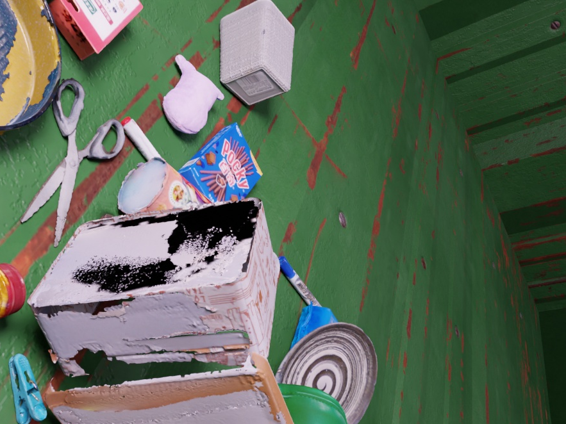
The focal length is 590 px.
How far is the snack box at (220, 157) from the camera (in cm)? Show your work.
Edges: (185, 179), (239, 127)
True size ≈ 9.8 cm
Size in the image = √((239 - 185)² + (179 - 127)²) = 75 px
Depth = focal length · true size / size in the image = 590 · 9.8 / 75 = 77.1 cm
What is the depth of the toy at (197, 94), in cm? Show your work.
Edges: (175, 56), (223, 99)
True size ≈ 8.1 cm
Size in the image = √((223 - 175)² + (99 - 56)²) = 64 px
Depth = focal length · true size / size in the image = 590 · 8.1 / 64 = 74.7 cm
